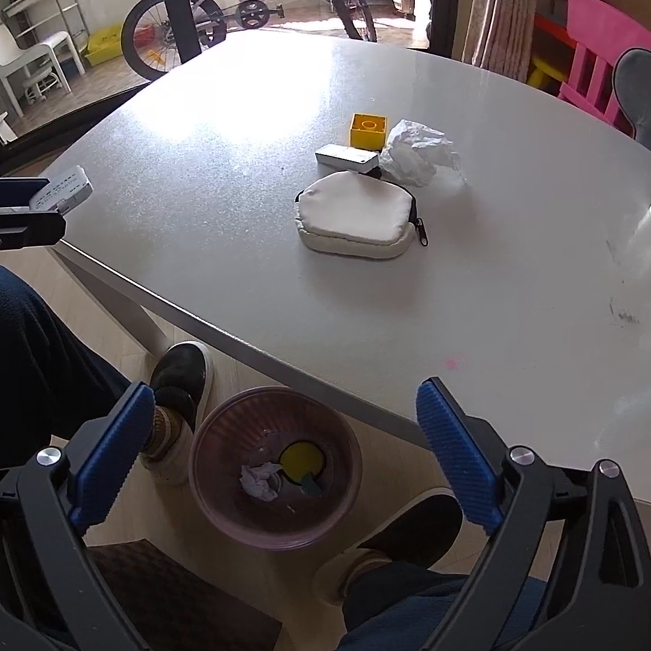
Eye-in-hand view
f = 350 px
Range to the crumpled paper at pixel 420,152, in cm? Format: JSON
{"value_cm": 24.3}
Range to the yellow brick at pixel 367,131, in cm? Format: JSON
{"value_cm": 27.5}
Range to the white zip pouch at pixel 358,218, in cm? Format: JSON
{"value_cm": 23.0}
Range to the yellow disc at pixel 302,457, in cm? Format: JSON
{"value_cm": 54.3}
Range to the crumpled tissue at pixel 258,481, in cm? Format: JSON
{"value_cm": 50.7}
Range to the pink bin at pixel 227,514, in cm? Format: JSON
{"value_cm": 38.9}
